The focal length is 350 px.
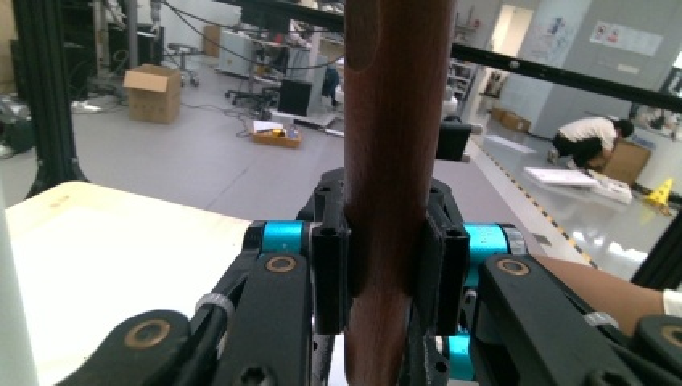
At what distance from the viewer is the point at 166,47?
12.892 feet

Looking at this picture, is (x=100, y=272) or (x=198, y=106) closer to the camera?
(x=100, y=272)

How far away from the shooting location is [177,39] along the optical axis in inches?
158.07

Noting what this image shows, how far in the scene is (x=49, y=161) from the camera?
46.42 inches

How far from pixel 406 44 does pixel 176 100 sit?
328.9 centimetres

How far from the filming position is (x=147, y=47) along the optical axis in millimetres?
3512

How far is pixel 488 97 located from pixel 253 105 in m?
3.199

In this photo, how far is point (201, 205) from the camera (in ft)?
6.182

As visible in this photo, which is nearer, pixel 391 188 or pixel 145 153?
pixel 391 188

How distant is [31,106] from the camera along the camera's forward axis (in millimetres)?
1104

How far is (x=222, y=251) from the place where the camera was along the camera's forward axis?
1.711 feet

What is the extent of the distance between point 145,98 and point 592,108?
15.872ft

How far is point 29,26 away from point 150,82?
1.734 metres

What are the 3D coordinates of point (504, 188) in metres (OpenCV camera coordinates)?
(1.545, -0.038, 3.299)

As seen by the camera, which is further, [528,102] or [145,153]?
[528,102]

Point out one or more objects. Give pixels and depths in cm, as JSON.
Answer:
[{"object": "wooden handle", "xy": [393, 161], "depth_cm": 7.7}]

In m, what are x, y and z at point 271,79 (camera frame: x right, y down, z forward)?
(-0.838, -1.356, 4.168)

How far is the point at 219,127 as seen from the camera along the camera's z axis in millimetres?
3056
